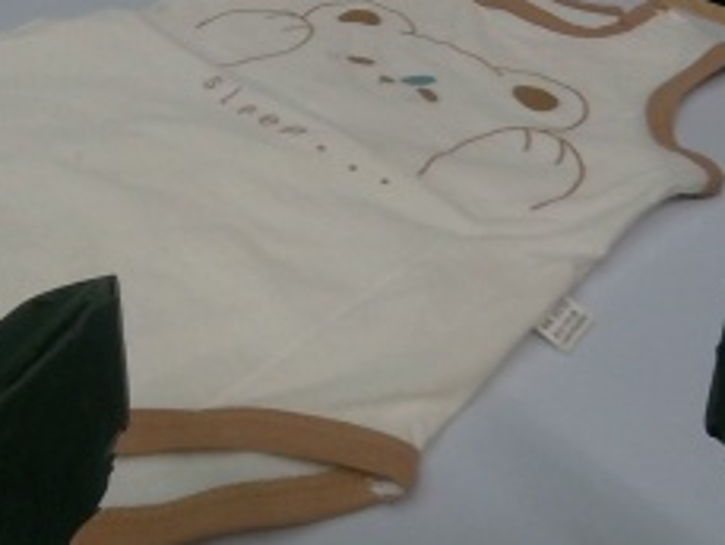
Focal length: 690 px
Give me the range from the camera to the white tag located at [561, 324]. about 8.1 inches
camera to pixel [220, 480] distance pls about 6.2 inches
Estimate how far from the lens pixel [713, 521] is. about 6.4 inches
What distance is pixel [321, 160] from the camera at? about 10.2 inches
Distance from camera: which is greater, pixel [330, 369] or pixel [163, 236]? pixel [163, 236]
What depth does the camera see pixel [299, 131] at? about 10.8 inches
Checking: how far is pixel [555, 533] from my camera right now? about 6.2 inches
